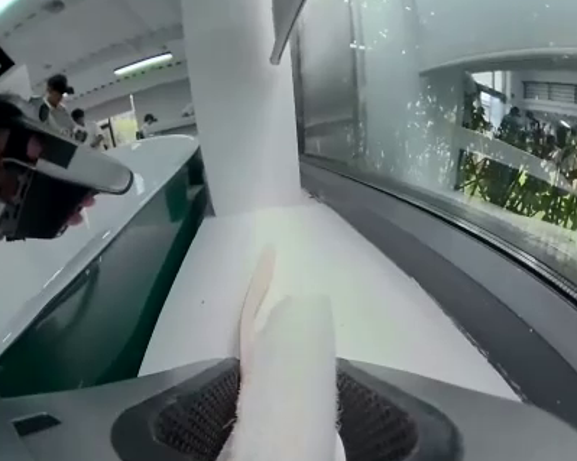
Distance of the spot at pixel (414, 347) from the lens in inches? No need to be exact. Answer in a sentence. The depth is 6 inches.
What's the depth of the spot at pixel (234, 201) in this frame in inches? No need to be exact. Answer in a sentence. Its depth is about 20 inches.
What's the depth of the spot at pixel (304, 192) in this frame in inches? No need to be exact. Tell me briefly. Approximately 24 inches.
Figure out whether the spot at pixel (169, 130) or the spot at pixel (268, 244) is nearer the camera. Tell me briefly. Closer: the spot at pixel (268, 244)
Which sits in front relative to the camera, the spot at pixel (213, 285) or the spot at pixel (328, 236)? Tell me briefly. the spot at pixel (213, 285)
